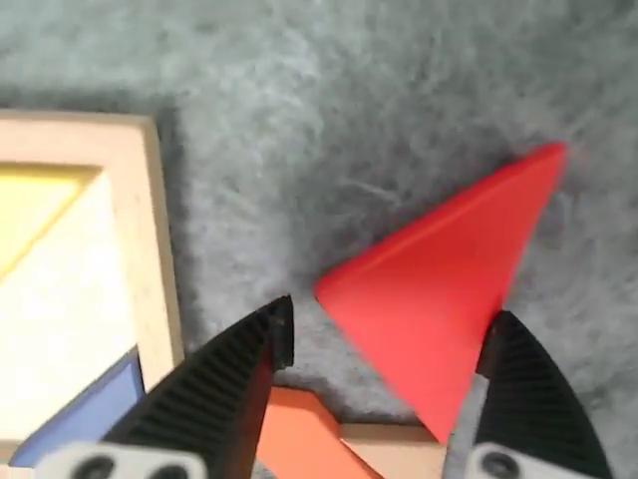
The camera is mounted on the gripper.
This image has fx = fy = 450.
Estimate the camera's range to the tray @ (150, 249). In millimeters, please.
113 millimeters.
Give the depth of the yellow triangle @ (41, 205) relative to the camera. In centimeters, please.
10.9 centimeters.
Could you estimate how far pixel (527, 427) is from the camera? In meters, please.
0.082 meters.
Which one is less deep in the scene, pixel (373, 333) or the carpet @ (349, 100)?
The carpet @ (349, 100).
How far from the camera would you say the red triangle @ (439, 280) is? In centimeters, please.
11.7 centimeters.
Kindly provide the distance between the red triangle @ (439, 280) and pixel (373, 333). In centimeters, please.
2.4 centimeters.
